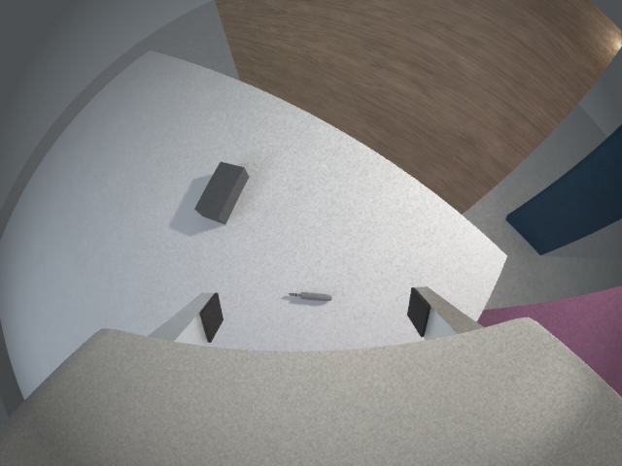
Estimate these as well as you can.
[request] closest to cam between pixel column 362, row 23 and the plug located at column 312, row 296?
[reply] plug located at column 312, row 296
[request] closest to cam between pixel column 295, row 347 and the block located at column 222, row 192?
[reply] pixel column 295, row 347
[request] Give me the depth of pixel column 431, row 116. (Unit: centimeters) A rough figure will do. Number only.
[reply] 53
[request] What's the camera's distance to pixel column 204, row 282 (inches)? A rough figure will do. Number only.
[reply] 11
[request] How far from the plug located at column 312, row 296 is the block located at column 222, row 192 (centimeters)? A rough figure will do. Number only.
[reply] 17
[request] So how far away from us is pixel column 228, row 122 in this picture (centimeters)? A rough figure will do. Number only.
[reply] 36
